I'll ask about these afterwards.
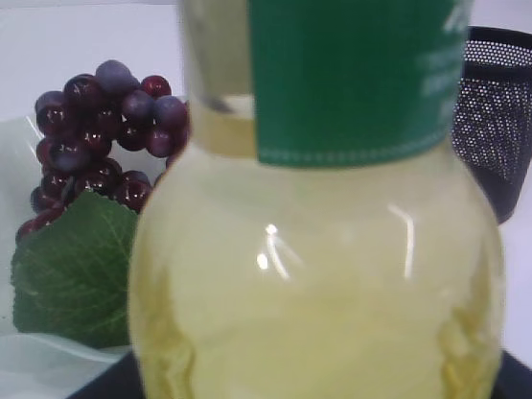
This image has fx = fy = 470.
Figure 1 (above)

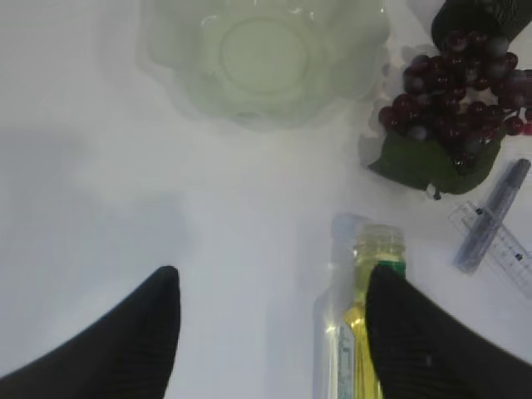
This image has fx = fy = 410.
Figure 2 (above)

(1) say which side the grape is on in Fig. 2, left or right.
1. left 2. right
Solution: 2
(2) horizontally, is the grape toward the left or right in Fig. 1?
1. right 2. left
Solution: 2
